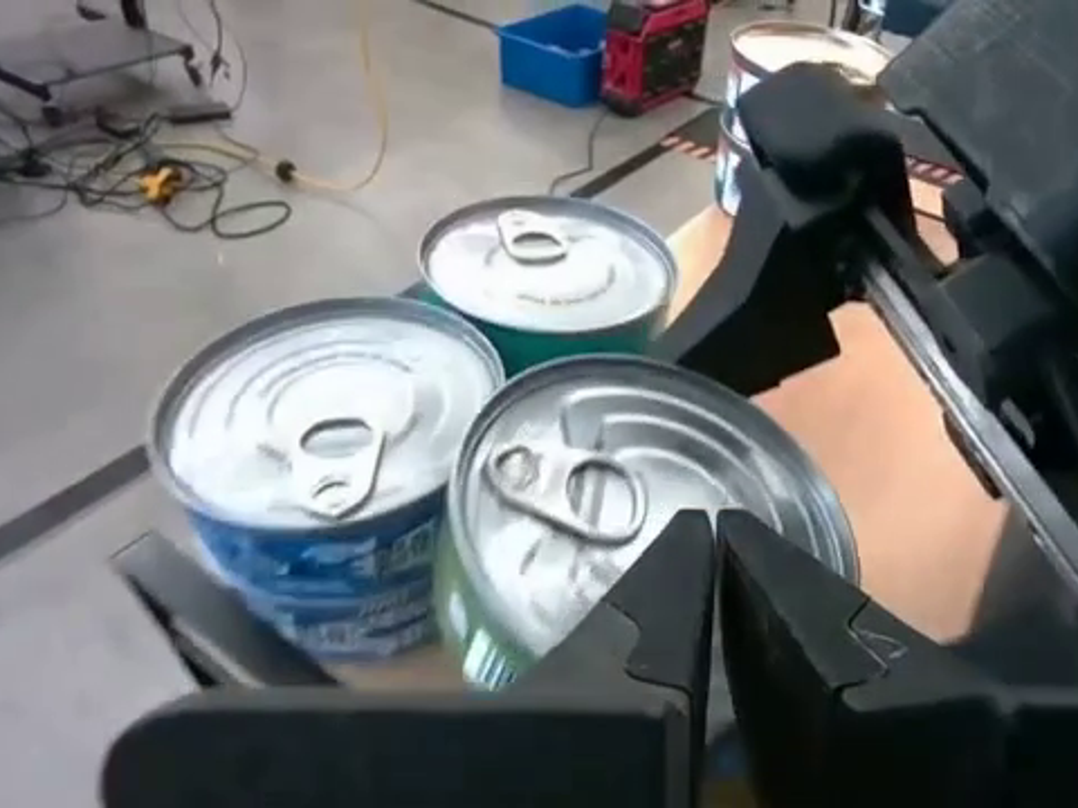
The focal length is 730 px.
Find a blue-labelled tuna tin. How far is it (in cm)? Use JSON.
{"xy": [315, 411], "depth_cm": 18.7}
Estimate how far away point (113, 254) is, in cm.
195.1
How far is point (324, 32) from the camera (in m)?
3.185
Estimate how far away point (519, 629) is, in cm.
11.7
